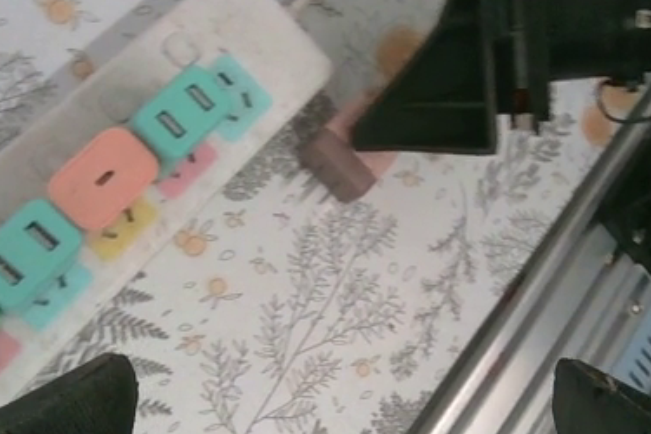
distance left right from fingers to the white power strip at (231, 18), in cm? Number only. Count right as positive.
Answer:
-5.7
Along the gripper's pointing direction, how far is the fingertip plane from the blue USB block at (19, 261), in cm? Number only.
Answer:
8.5
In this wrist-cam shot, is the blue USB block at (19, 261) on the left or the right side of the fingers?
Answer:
left
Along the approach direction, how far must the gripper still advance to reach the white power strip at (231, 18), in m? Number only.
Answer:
0.240
